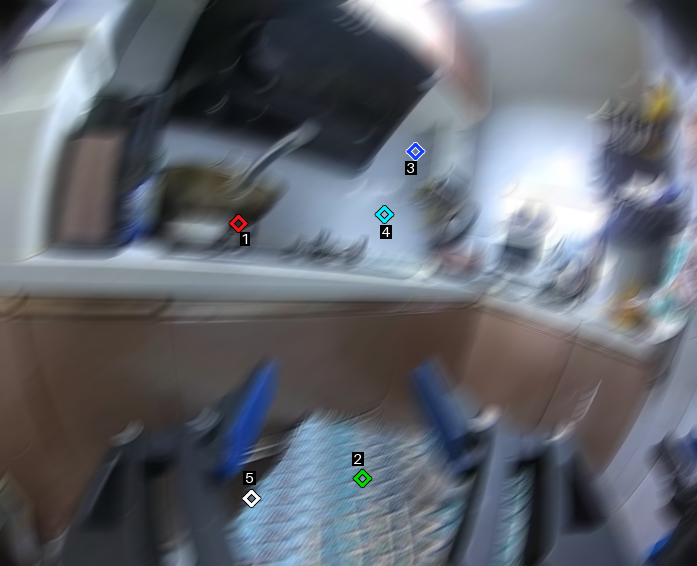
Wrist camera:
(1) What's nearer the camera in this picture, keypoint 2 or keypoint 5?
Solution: Keypoint 5.
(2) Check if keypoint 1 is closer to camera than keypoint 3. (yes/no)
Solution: Yes.
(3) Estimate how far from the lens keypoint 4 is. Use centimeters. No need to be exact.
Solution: 142 centimeters.
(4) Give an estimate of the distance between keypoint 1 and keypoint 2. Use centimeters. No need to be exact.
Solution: 62 centimeters.
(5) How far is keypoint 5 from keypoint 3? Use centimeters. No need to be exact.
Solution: 171 centimeters.
